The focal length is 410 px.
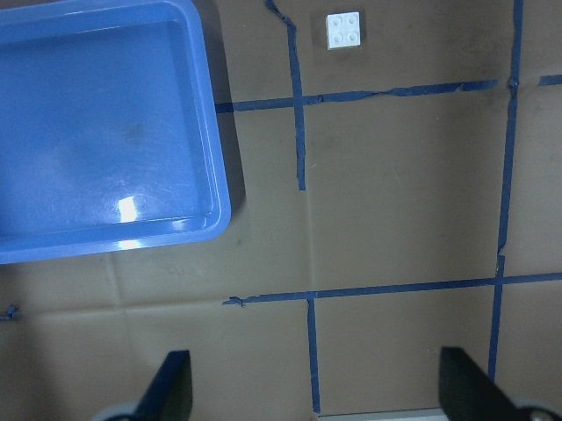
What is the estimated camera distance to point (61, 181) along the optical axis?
1.562 feet

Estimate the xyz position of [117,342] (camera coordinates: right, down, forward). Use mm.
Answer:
(-225, 180, 539)

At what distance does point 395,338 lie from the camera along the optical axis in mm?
536

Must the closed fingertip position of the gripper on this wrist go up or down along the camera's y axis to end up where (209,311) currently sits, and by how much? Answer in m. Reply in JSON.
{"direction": "down", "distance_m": 0.075}

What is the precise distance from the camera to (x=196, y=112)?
452 millimetres

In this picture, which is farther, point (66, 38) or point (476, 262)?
point (476, 262)

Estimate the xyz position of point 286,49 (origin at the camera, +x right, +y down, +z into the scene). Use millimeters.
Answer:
(0, -170, 437)

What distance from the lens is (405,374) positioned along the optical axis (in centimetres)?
55.2

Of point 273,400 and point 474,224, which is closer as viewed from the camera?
point 474,224

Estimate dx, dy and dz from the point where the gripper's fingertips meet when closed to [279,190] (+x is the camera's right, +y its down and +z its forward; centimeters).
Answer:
(-1.9, -8.0, 32.1)

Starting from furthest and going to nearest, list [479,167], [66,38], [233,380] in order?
[233,380], [479,167], [66,38]

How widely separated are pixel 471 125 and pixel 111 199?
0.427 metres

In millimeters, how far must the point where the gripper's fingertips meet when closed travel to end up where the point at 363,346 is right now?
410

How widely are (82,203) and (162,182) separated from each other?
0.332ft

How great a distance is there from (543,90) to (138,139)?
17.97 inches

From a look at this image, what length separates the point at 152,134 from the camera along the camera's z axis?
460 mm

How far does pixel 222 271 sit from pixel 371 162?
0.225 metres

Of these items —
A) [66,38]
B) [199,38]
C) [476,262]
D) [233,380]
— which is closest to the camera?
[199,38]

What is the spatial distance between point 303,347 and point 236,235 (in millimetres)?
180

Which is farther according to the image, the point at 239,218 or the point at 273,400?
the point at 273,400

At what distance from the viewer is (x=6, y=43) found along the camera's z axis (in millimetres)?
433

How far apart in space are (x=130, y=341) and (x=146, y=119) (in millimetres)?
294

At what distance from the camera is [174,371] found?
0.128 m

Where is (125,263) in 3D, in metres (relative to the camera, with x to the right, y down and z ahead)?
(-0.201, 0.070, 0.507)

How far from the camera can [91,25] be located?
1.379ft

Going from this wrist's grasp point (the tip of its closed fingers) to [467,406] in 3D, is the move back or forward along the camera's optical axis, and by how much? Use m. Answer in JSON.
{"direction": "back", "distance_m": 0.037}

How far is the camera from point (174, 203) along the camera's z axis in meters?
0.483
